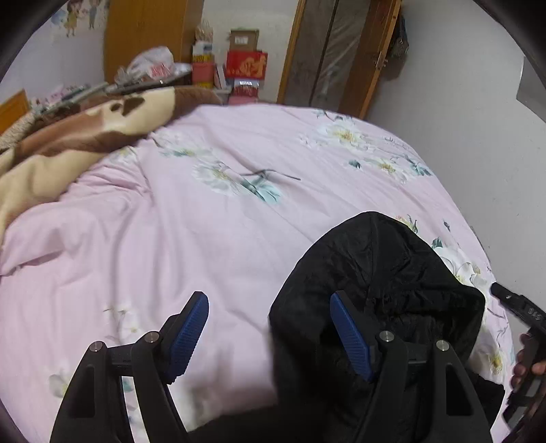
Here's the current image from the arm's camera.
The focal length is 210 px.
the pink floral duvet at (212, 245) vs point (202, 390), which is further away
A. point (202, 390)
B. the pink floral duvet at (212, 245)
B. the pink floral duvet at (212, 245)
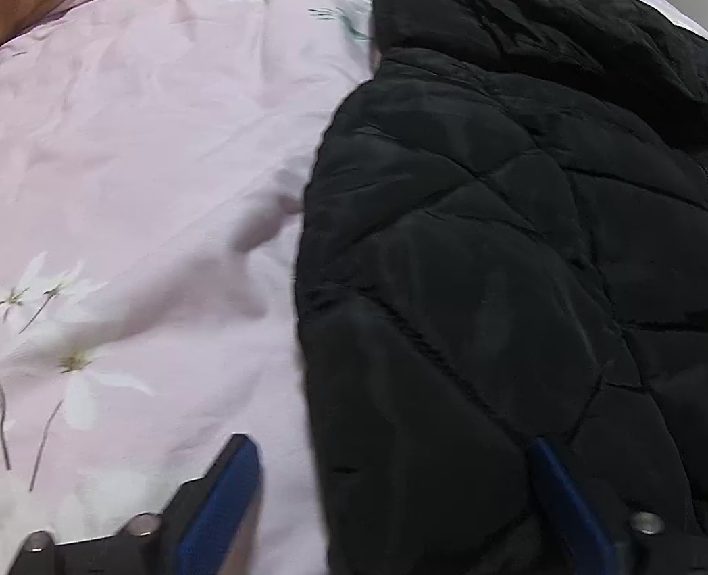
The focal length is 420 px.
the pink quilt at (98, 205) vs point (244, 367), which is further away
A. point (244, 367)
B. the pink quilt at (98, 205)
B. the pink quilt at (98, 205)
